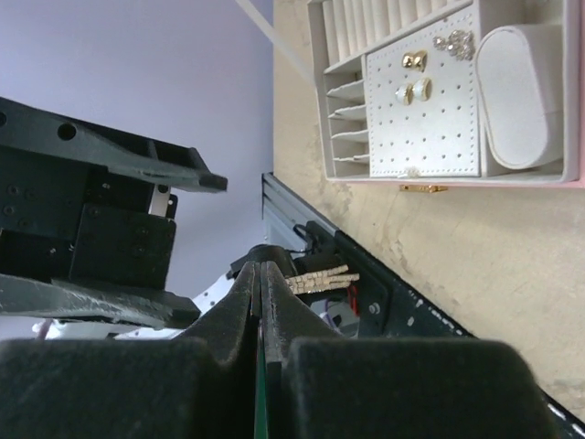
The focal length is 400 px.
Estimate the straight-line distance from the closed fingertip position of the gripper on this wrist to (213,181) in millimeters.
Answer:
37

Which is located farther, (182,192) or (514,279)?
(182,192)

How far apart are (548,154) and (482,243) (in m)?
0.16

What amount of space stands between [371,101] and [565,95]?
15.3 cm

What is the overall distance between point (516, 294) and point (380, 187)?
0.18 m

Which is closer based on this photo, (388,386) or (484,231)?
(388,386)

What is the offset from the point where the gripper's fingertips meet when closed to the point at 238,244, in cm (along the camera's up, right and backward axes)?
(-3.4, -10.0, -65.9)

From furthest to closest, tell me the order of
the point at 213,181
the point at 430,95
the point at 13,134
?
the point at 430,95 → the point at 13,134 → the point at 213,181

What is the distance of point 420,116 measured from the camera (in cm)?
27.3

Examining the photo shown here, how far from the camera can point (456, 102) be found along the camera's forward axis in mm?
245

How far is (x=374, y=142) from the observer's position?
1.051ft

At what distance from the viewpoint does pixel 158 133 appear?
649 millimetres

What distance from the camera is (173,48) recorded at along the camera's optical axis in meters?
0.61

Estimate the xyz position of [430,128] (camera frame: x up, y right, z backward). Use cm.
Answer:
(5.9, 8.9, -26.7)

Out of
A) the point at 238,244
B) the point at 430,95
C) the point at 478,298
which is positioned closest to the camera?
the point at 430,95

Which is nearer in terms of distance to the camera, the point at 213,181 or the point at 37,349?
the point at 37,349

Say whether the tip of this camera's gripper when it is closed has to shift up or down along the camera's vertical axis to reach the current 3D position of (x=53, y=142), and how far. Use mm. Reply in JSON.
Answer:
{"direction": "up", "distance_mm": 53}

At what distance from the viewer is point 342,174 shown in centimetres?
38.5

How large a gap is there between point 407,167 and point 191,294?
2.044 feet

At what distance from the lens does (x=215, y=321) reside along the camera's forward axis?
3.38 inches

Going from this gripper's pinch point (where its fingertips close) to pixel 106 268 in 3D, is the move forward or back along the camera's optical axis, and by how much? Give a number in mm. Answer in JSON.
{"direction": "forward", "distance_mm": 41}

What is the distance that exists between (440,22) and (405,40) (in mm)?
31

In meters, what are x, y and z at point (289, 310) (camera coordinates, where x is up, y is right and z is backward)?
(-0.021, -0.001, -0.093)

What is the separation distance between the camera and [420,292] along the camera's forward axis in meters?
0.43

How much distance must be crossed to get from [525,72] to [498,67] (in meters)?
0.01

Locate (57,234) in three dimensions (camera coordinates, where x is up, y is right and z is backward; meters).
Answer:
(-0.007, -0.116, -0.186)

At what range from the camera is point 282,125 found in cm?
66.3
